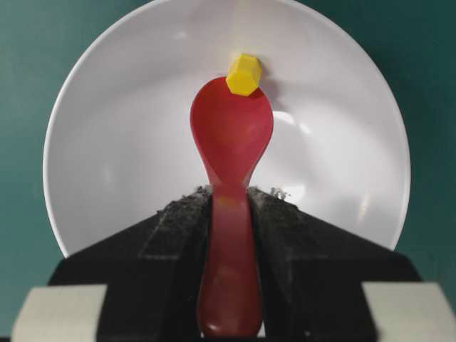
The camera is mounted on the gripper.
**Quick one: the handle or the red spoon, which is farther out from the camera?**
The red spoon.

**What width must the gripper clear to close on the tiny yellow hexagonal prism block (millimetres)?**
14 millimeters.

